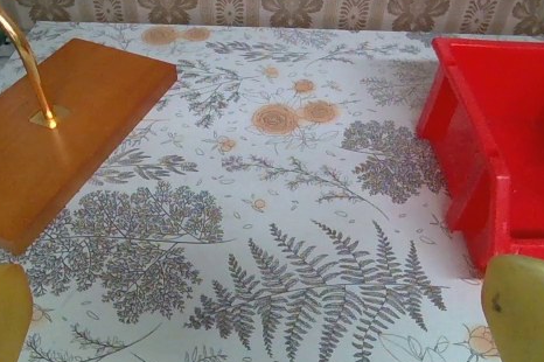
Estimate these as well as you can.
Q: Side of the wooden board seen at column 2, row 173 with respect to the end effector: left or right?
A: left
Q: How far forward along the gripper's pointing direction does the wooden board sit relative to the gripper's fingertips? Give it in meters.
A: 0.210 m
Q: tcp to the red tray seen at column 518, row 118 along the approach axis, how far
Give it in meters.
A: 0.275 m
